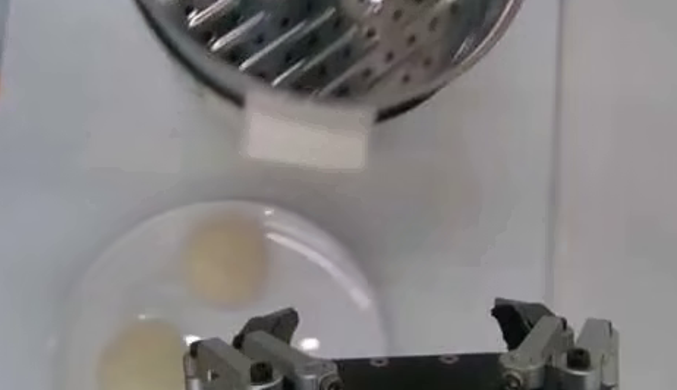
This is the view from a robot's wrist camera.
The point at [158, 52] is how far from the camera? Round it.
50 centimeters or so.

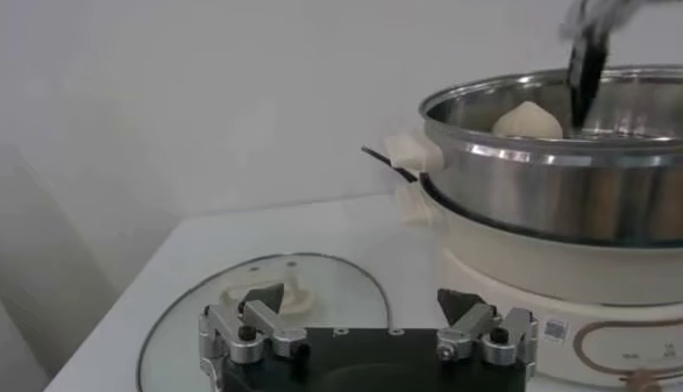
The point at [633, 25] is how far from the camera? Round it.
60 centimeters or so.

